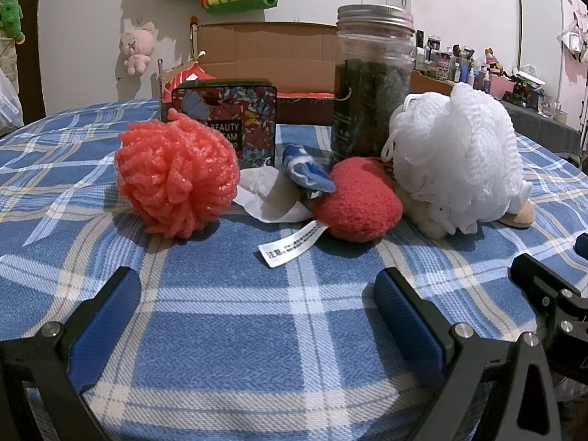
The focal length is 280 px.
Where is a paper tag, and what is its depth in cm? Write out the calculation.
Position in the image: (280, 251)
Edges: (263, 258), (324, 230)
Apparent size = sqrt((324 - 263)^2 + (258 - 230)^2) = 67 px
Real size: about 3.2 cm
Distance from the camera = focal length * real size / apparent size = 280 * 3.2 / 67 = 13.4 cm
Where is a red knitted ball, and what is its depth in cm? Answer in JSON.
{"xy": [365, 208], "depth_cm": 12.3}
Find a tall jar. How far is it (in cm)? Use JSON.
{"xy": [375, 35], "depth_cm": 15.1}
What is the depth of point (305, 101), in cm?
26.9
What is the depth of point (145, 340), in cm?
8.3
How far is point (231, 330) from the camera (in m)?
0.091
